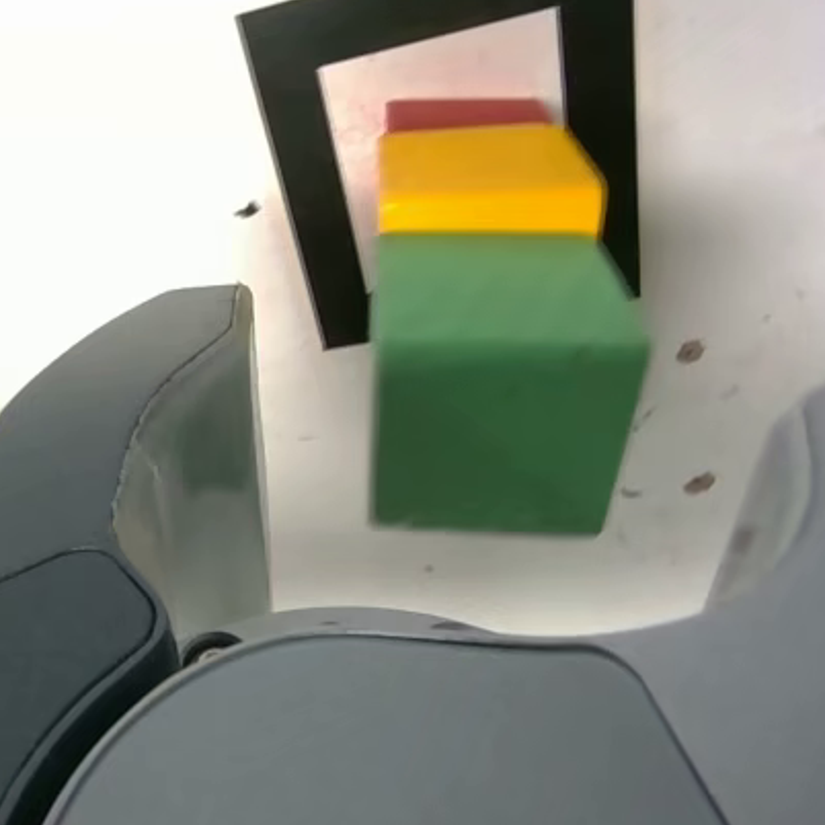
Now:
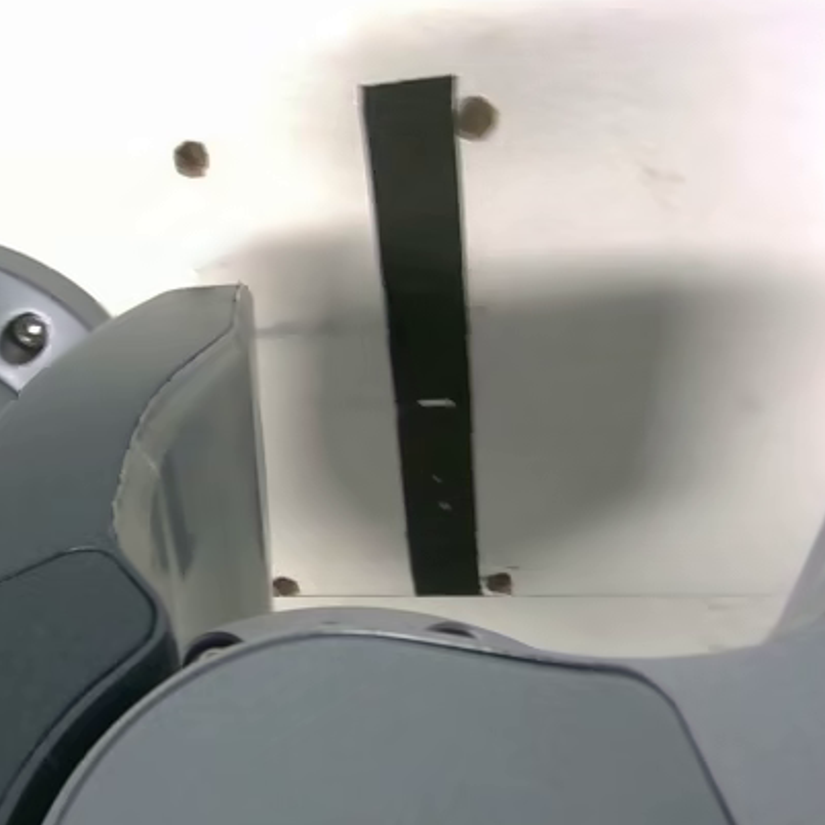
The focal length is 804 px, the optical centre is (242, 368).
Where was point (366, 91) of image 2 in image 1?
out of view
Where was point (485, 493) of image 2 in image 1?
out of view
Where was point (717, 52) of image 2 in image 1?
out of view
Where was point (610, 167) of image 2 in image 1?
out of view
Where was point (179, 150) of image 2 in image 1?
out of view
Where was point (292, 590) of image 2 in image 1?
out of view
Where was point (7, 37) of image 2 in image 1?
out of view
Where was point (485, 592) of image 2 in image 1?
out of view
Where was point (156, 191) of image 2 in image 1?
out of view
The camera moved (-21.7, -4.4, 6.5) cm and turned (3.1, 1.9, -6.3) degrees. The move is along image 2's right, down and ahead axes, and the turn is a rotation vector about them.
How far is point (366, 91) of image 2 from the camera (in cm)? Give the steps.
Same point in image 1: out of view, so can't triangulate
Depth by eye ≈ 17.4 cm
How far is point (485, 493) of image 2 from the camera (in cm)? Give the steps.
Same point in image 1: out of view, so can't triangulate
Depth by eye ≈ 22.0 cm
